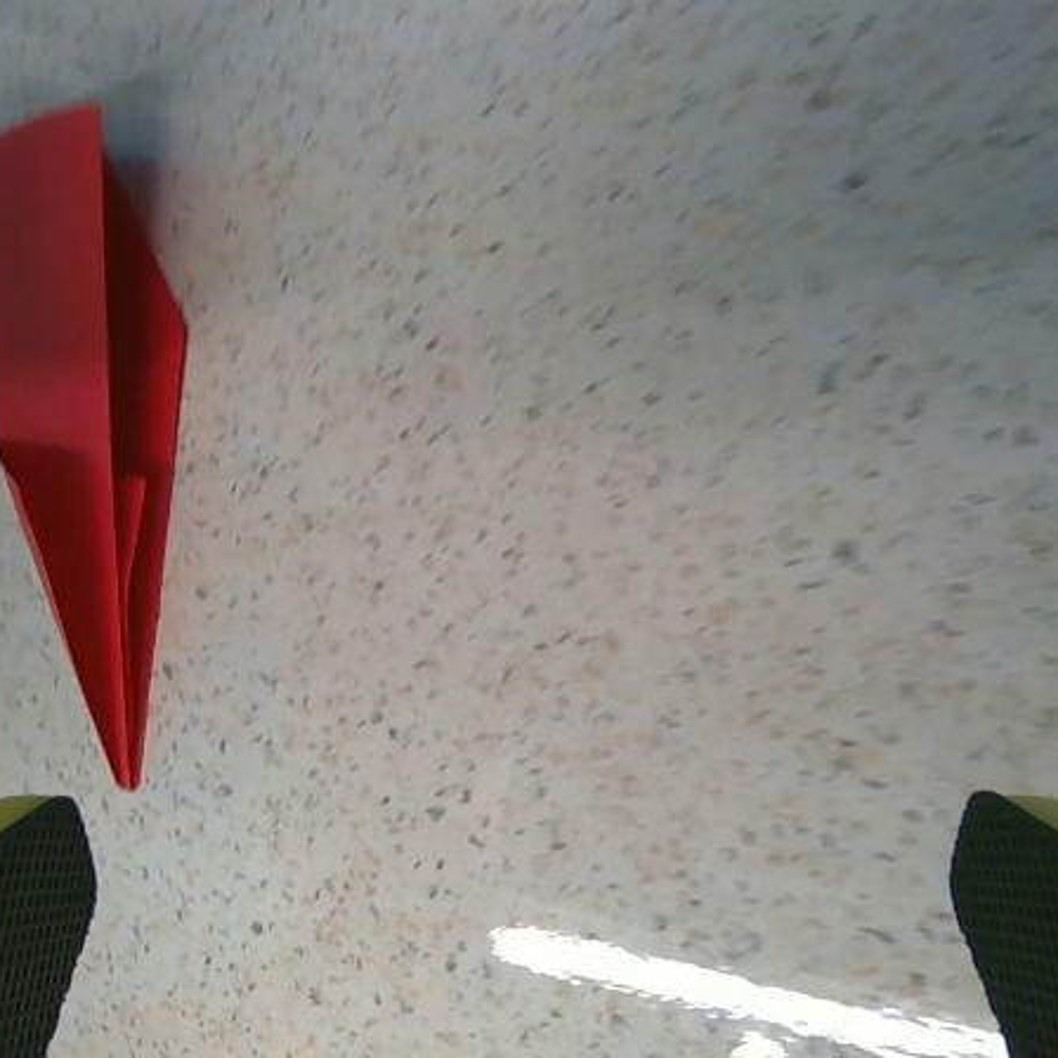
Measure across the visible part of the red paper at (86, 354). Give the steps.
True size: about 18.8 cm
Edges: (69, 110), (117, 779)
Size in the image = sqrt((117 - 69)^2 + (779 - 110)^2) = 671 px
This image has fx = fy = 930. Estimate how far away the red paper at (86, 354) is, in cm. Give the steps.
Distance from the camera = focal length * true size / size in the image = 930 * 18.8 / 671 = 26.1 cm
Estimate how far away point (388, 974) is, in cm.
22.1
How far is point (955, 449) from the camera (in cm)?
15.9
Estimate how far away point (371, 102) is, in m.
0.229
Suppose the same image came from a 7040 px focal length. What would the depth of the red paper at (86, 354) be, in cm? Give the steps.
Distance from the camera = focal length * true size / size in the image = 7040 * 18.8 / 671 = 197.2 cm
